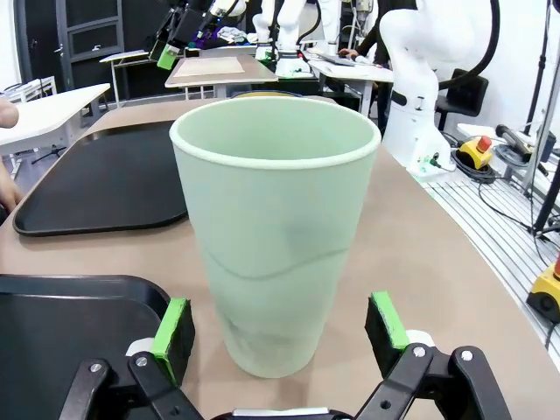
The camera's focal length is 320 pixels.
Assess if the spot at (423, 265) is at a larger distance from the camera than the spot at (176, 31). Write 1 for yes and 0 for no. 0
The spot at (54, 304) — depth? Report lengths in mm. 220 mm
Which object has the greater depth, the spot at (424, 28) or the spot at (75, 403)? the spot at (424, 28)
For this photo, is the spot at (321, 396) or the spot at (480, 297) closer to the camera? the spot at (321, 396)
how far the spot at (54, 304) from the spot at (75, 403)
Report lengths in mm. 208 mm
